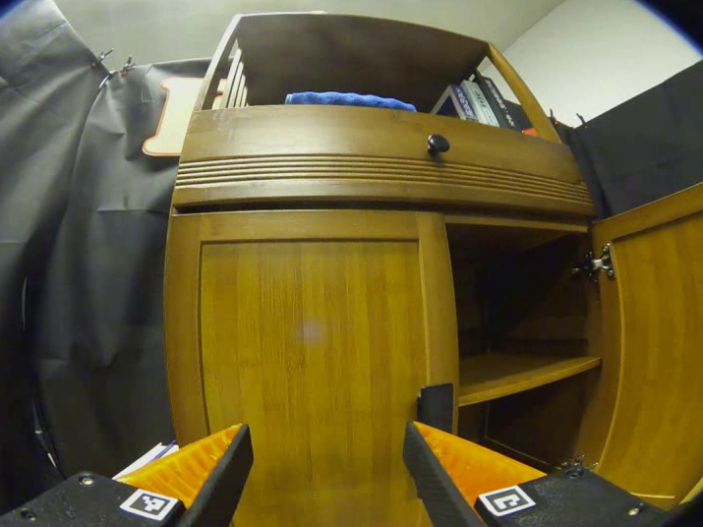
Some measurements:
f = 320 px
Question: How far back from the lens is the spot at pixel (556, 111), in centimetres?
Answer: 91.2 centimetres.

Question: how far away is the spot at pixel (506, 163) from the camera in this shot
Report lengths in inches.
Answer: 13.0 inches.

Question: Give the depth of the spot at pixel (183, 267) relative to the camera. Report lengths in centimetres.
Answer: 23.3 centimetres.

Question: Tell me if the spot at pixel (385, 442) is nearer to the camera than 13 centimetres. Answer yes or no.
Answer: No.

